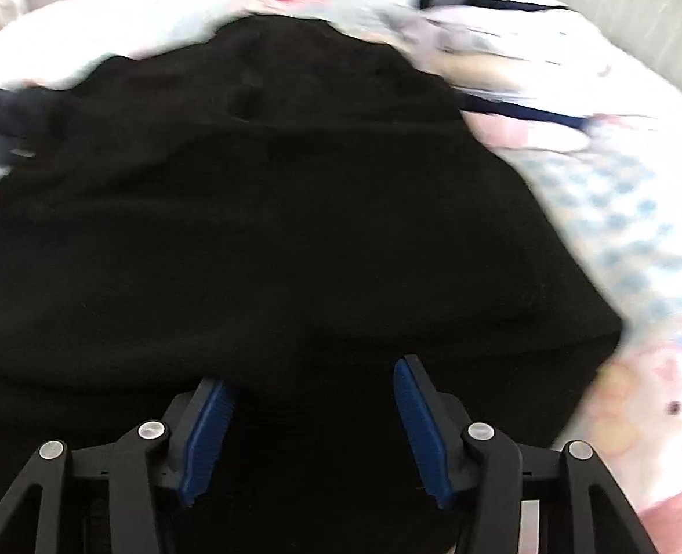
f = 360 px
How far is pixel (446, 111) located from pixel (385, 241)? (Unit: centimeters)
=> Estimated: 12.4 cm.
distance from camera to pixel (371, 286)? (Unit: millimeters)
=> The camera is 143 mm from pixel (371, 286).
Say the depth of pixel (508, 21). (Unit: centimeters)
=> It's 25.8 cm away.
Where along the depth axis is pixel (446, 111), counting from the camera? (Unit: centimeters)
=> 21.5 cm, roughly.
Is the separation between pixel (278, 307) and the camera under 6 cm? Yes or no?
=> no
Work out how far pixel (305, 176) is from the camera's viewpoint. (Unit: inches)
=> About 6.8 in from the camera.
